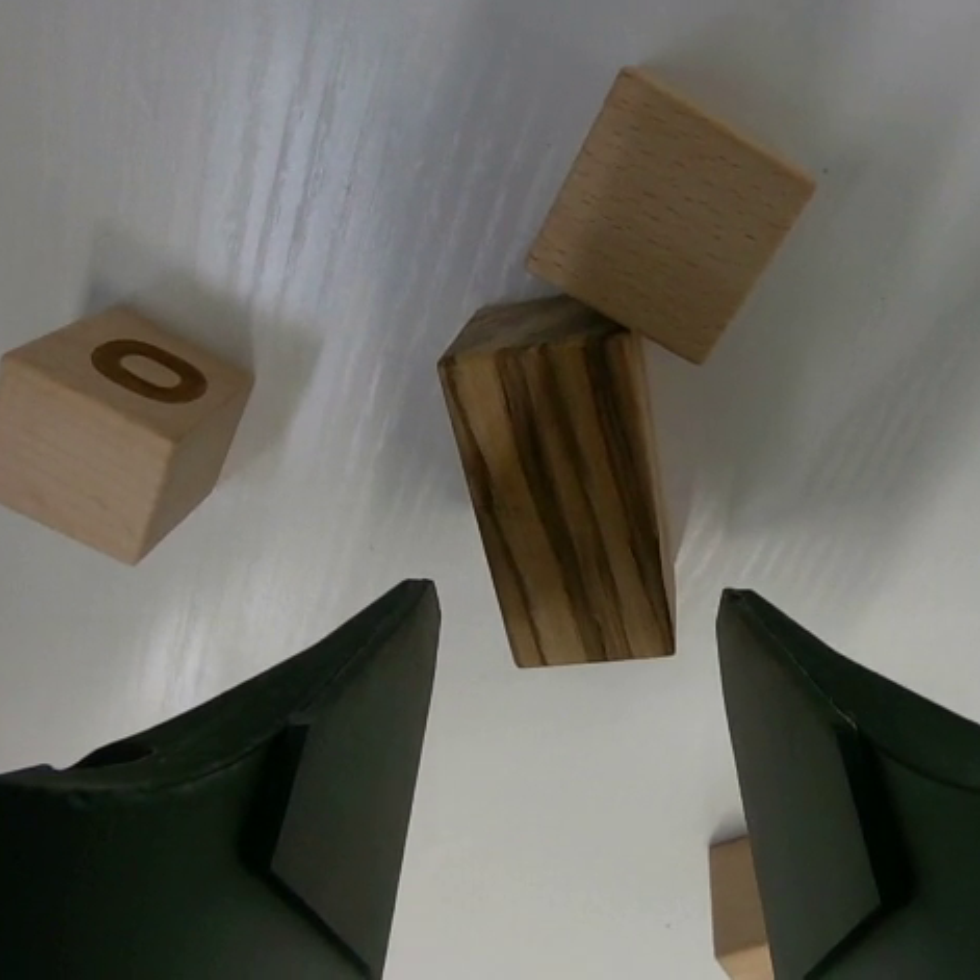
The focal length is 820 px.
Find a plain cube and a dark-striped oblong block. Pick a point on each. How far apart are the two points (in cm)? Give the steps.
Plain cube: at (673, 213), depth ≈ 10.9 cm
Dark-striped oblong block: at (554, 483), depth ≈ 12.9 cm
Difference across the image ≈ 4.0 cm
Depth difference = 12.9 - 10.9 = 2.0 cm
Total distance = √(difference across the image² + depth difference²) = √(4.0² + 2.0²) = 4.5 cm
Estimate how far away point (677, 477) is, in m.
0.159
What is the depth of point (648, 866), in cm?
21.2
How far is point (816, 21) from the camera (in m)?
0.122
